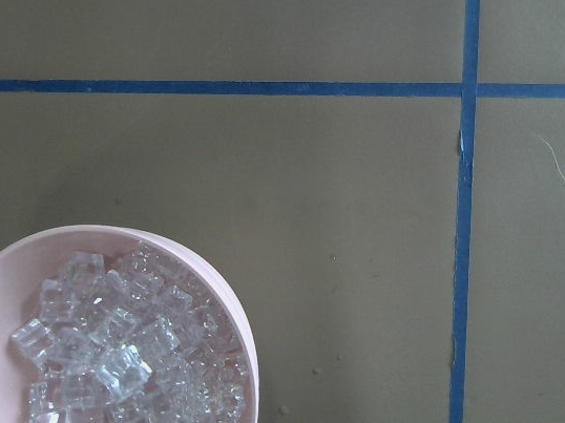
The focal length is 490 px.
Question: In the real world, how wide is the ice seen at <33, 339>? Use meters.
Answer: About 0.026 meters.

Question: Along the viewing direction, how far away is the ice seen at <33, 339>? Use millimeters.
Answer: About 345 millimeters.

